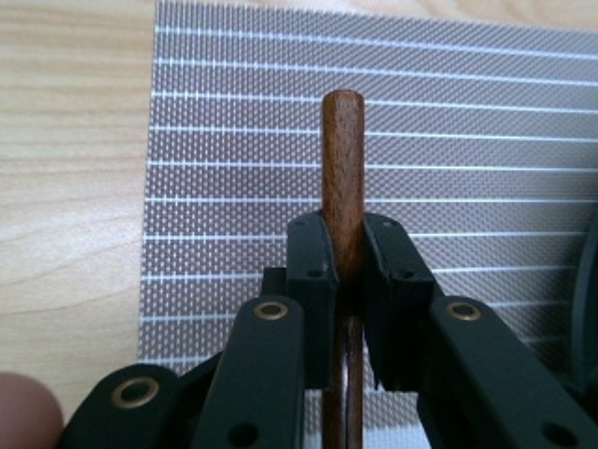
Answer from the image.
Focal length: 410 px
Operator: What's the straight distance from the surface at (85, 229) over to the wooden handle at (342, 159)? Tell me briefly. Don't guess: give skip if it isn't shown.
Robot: Somewhere around 0.090 m.
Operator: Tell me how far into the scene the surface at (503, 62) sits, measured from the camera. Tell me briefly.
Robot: That's 0.165 m.
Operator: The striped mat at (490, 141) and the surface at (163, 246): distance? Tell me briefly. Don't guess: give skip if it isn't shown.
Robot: It comes to 0.128 m.
